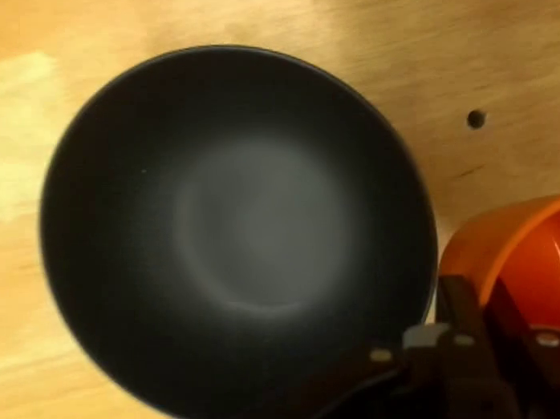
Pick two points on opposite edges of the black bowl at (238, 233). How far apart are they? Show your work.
Actual span ≈ 17.3 cm
Opposite edges: (56, 301), (401, 141)
Span in the image = sqrt((401 - 56)^2 + (301 - 141)^2) = 380 px
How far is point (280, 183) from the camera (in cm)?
31.0
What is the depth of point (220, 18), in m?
0.29
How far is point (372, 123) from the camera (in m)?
0.27
